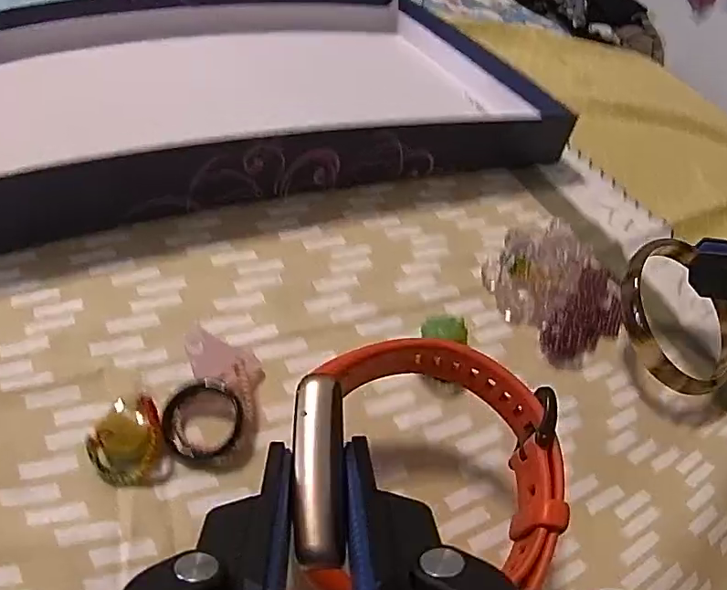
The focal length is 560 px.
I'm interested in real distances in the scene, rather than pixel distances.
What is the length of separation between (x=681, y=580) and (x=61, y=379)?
192mm

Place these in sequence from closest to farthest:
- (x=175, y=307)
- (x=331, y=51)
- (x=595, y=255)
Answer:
(x=175, y=307), (x=595, y=255), (x=331, y=51)

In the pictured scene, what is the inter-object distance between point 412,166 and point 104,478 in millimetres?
177

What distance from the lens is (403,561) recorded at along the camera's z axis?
0.08m

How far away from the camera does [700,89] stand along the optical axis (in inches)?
56.80

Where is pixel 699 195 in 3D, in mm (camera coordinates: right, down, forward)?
(225, -67, 324)

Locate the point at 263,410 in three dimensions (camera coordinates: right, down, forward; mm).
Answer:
(-27, 32, 151)

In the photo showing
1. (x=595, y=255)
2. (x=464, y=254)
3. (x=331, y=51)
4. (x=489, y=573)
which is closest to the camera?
(x=489, y=573)

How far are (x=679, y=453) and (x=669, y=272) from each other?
11.1 cm

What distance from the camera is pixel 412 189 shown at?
0.799 feet

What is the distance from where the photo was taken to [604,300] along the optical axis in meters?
0.22

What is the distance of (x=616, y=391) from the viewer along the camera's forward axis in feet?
0.62

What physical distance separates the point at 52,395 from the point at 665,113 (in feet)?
1.59

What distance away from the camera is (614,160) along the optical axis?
0.33 metres

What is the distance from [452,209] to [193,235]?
4.37 inches

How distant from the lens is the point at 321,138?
204 mm

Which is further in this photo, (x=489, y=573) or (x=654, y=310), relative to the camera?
(x=654, y=310)

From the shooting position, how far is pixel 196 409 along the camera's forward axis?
0.478 ft

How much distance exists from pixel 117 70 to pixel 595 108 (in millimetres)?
326

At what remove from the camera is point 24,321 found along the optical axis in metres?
0.15

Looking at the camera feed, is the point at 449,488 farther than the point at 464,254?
No

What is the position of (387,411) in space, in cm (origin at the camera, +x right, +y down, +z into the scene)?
(0.7, 3.4, 16.1)
